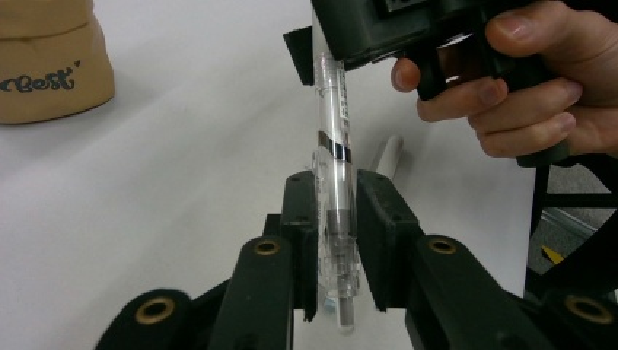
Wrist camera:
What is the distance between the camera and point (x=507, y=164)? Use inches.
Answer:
11.2 in
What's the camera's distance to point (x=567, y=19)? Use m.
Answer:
0.135 m
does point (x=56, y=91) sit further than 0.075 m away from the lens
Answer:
yes
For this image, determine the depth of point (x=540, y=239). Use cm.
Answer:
114.2 cm
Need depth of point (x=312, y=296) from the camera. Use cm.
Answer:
7.6 cm
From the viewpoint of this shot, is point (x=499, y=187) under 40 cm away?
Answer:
yes
